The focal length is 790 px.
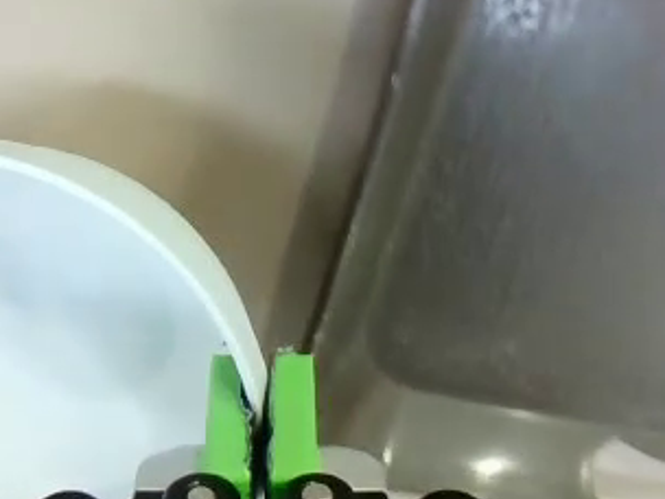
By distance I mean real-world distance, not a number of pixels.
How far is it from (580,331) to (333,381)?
74 mm

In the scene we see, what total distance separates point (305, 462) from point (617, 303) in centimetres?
13.8

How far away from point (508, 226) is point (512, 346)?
0.039 metres

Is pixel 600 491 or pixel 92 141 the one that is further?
pixel 600 491

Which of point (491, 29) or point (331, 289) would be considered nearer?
point (491, 29)

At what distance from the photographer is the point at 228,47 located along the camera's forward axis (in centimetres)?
18.8

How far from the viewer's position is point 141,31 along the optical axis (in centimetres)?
18.5

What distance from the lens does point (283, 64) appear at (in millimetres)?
191

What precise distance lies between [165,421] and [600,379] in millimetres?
137

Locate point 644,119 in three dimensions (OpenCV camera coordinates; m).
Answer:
(0.085, -0.033, 0.201)

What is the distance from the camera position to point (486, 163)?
204mm

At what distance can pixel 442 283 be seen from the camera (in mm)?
218

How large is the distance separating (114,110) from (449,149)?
8.6cm

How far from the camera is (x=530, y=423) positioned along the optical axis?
9.39 inches

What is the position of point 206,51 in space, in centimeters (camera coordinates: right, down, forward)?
(-3.1, -4.9, 18.8)

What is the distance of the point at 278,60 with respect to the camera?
191 millimetres

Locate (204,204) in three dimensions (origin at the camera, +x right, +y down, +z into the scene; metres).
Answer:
(-0.033, -0.012, 0.205)

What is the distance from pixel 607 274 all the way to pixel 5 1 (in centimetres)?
18.0

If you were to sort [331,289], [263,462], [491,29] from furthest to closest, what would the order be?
[331,289]
[491,29]
[263,462]

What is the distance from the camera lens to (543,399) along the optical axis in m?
0.237

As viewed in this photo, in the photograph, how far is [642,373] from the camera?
0.236 m

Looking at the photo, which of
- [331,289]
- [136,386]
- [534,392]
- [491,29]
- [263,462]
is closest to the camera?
[263,462]
